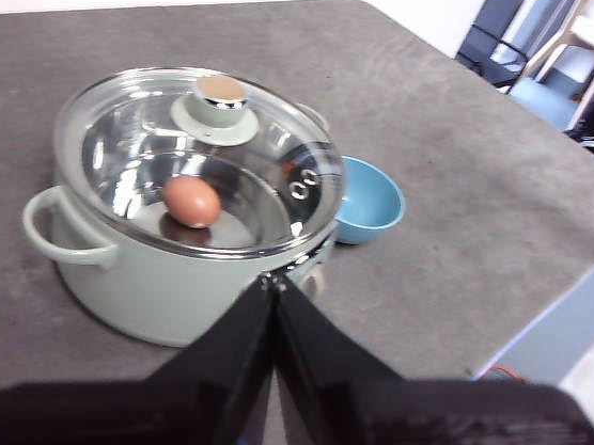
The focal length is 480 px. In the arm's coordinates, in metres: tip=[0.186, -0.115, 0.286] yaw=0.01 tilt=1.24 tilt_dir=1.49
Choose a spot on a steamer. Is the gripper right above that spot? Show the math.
Steamer: at (157, 273)
Going straight down, the gripper lands: below the image
Error right in the image ≈ -0.042 m
Error up in the image ≈ 0.131 m
Image right, in the arm's axes = (cos(yaw), sin(yaw)) = (cos(0.01), sin(0.01)) = (1.000, 0.010)
Image up, in the arm's axes = (-sin(yaw), cos(yaw)) = (-0.010, 1.000)
Move = error right × image right + error up × image up = -0.042 × (1.000, 0.010) + 0.131 × (-0.010, 1.000) = (-0.043, 0.131) m
Goal = tip + move = (0.186, -0.115) + (-0.043, 0.131) = (0.143, 0.016) m
Distance to move = √((-0.043)² + 0.131²) = 0.138 m
Lined up (within 0.02 m)? 0.138 ≥ 0.02, so no
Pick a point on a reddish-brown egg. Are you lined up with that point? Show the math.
Reddish-brown egg: at (190, 202)
Going straight down, the gripper lands: below the image
Error right in the image ≈ -0.030 m
Error up in the image ≈ 0.236 m
Image right, in the arm's axes = (cos(yaw), sin(yaw)) = (cos(0.01), sin(0.01)) = (1.000, 0.010)
Image up, in the arm's axes = (-sin(yaw), cos(yaw)) = (-0.010, 1.000)
Move = error right × image right + error up × image up = -0.030 × (1.000, 0.010) + 0.236 × (-0.010, 1.000) = (-0.032, 0.236) m
Goal = tip + move = (0.186, -0.115) + (-0.032, 0.236) = (0.154, 0.121) m
Distance to move = √((-0.032)² + 0.236²) = 0.238 m
Lined up (within 0.02 m)? 0.238 ≥ 0.02, so no
